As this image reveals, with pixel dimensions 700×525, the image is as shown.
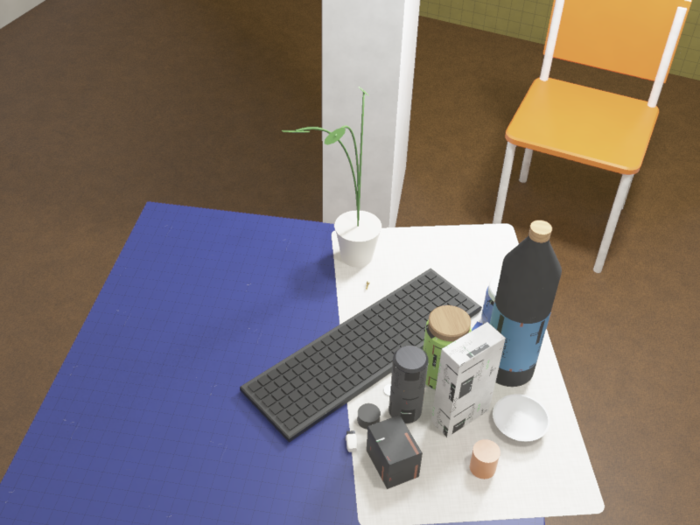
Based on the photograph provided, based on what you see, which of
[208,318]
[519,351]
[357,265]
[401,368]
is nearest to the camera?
[401,368]

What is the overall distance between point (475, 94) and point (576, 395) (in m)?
1.677

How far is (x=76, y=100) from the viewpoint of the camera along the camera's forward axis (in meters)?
3.659

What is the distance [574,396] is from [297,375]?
1.427 meters

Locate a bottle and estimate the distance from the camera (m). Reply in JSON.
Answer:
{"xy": [525, 304], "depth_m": 1.245}

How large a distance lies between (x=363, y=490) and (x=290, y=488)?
108mm

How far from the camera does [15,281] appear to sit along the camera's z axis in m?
2.855

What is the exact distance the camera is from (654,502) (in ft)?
7.535

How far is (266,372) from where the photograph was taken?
4.507 ft

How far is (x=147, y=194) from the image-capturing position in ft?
10.510

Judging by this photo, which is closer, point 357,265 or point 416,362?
point 416,362

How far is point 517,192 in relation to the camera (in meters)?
3.263

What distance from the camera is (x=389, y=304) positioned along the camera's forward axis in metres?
1.485

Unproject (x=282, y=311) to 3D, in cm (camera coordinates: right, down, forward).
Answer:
(-12.0, 8.8, 149.1)

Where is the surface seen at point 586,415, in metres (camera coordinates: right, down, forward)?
(0.706, 0.455, 2.503)

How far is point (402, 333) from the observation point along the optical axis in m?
1.437

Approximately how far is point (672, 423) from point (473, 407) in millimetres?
1436

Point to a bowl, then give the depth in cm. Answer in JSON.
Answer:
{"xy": [521, 417], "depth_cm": 133.1}

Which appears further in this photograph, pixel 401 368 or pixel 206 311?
pixel 206 311
